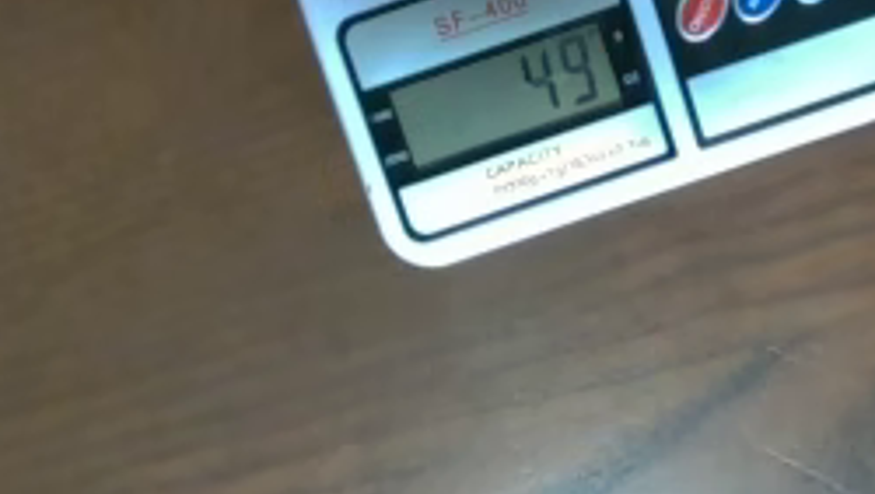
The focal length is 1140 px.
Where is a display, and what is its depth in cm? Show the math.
Location: (537, 85)
Edges: (403, 127), (610, 63)
Apparent span = √((610 − 403)² + (127 − 63)²) = 217 px
Physical span ≈ 5.1 cm
Distance = focal length × physical span / apparent span = 1140 × 5.1 / 217 = 26.8 cm
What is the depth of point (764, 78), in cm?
27.2
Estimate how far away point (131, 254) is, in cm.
28.8
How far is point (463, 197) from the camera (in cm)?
27.2
